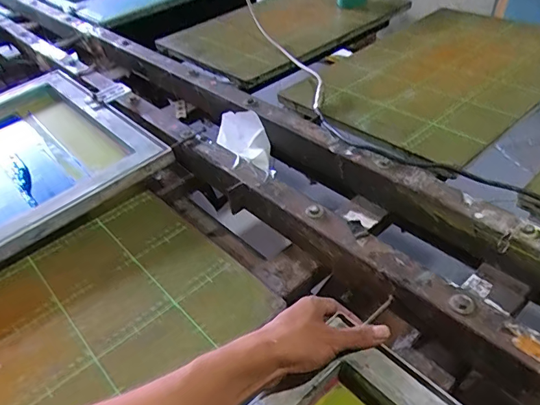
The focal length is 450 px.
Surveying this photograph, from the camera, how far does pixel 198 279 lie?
54.9cm

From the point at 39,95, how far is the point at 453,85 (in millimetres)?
853

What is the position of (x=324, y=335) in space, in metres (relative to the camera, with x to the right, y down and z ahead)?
(0.049, 0.120, 0.400)

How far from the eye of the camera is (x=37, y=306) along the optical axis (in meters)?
0.537

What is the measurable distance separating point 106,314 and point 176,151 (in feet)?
0.912

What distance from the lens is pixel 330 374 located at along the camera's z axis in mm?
420

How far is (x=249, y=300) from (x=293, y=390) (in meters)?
0.136

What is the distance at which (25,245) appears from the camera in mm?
586

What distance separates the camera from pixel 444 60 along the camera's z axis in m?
0.958

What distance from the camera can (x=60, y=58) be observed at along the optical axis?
110.4 centimetres

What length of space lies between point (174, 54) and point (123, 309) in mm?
828

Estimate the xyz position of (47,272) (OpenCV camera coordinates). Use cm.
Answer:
(-28.8, 9.1, 57.8)

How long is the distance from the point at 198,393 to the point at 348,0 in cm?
114.4

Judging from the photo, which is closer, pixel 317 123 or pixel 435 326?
pixel 435 326

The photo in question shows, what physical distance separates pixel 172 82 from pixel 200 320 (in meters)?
0.577

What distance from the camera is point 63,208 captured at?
0.608 metres

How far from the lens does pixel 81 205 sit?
24.50 inches

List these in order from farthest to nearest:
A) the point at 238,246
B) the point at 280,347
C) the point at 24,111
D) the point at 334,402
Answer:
the point at 24,111 > the point at 238,246 > the point at 334,402 > the point at 280,347

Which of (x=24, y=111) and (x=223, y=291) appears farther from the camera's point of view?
(x=24, y=111)

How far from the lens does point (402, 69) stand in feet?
3.108

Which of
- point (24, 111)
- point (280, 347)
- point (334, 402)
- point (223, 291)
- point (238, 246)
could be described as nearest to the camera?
point (280, 347)

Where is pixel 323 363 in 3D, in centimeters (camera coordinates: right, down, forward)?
(4.9, 14.6, 40.5)

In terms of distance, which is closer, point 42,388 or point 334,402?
point 334,402
